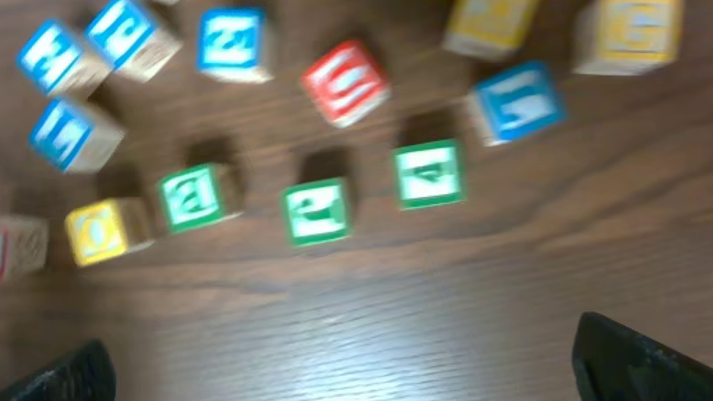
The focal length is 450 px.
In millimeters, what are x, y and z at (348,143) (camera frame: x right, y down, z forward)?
(-5, -32, 254)

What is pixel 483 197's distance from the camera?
0.25 meters

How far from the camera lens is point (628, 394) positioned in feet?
0.27

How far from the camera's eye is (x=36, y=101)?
0.27 m

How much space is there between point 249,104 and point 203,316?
0.13 metres

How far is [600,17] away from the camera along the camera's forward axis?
212 millimetres

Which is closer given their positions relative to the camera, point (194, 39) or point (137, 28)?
point (137, 28)

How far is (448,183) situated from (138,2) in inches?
8.24

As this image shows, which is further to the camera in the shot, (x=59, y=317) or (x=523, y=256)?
(x=59, y=317)

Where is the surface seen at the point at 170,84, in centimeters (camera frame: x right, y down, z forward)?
(-11.0, -6.9, 26.2)

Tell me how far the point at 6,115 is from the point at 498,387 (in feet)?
1.12

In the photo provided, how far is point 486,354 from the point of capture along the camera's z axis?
0.829ft

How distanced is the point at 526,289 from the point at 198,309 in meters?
0.19

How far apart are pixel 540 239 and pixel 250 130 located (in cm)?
17.1

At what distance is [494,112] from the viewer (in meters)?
0.22

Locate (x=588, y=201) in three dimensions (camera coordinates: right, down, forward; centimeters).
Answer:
(12.1, 0.1, 24.5)

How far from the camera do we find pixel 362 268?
10.11 inches

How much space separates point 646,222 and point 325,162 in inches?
6.75

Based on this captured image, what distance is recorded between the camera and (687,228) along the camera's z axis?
24.1 centimetres

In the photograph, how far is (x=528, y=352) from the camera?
0.25m

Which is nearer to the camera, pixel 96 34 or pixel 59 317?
pixel 96 34
